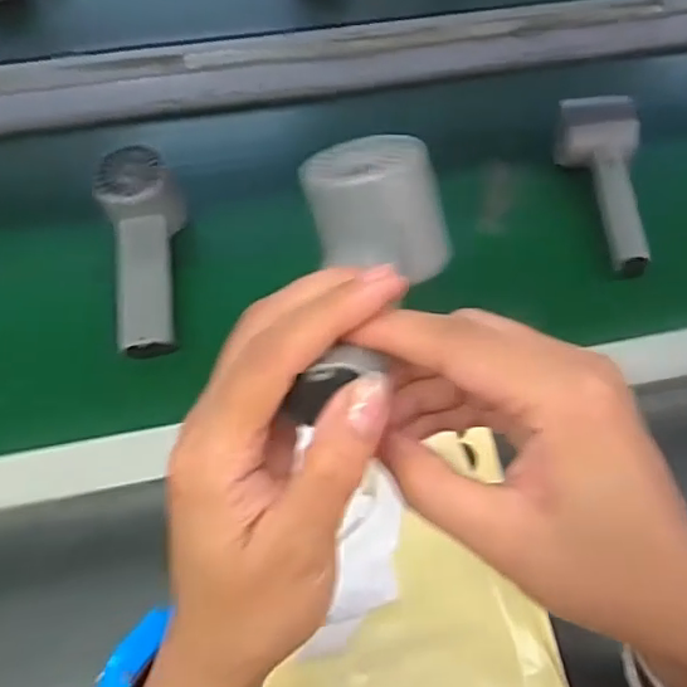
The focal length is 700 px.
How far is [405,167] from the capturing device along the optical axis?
0.30 metres

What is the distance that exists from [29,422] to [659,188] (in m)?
0.58

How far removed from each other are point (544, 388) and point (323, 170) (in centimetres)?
15.2

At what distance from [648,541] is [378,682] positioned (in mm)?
239

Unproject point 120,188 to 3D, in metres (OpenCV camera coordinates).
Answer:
(-0.159, -0.116, 0.523)

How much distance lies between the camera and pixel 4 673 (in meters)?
0.45

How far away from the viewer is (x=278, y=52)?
63.6 centimetres

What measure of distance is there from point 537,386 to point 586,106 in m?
0.41

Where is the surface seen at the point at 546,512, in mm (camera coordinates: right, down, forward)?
(58, 47, 197)

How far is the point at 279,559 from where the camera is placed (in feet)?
0.69

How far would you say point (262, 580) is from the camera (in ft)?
0.69

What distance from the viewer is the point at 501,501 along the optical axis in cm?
20.4

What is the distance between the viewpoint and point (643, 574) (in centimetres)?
19.4

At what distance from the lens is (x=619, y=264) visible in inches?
19.07

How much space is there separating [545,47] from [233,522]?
59.0 centimetres

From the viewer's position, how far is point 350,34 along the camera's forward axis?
0.64 metres

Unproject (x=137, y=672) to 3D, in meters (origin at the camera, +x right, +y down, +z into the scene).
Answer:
(-0.067, 0.108, 0.257)
